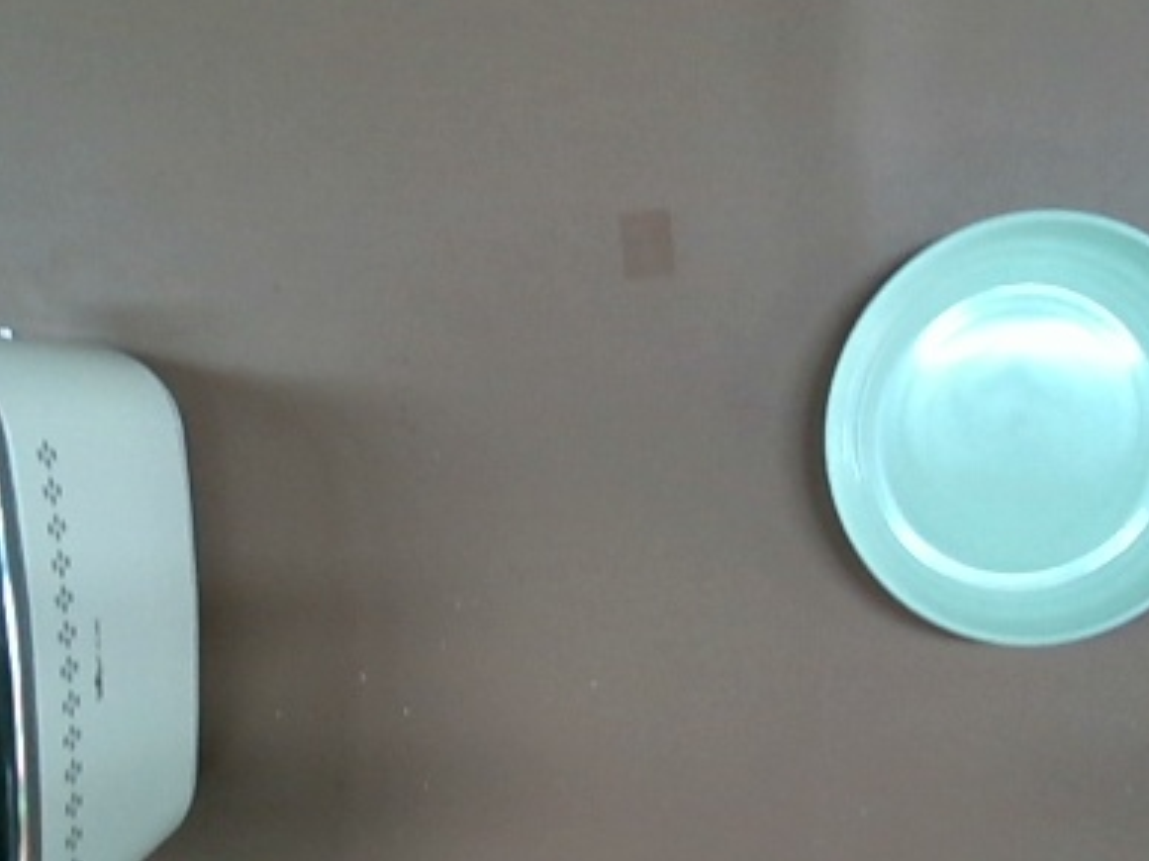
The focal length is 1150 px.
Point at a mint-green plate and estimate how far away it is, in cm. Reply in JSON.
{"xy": [1037, 423], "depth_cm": 54.6}
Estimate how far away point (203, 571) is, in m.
0.566
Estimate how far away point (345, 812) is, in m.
0.584
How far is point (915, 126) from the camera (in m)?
0.531
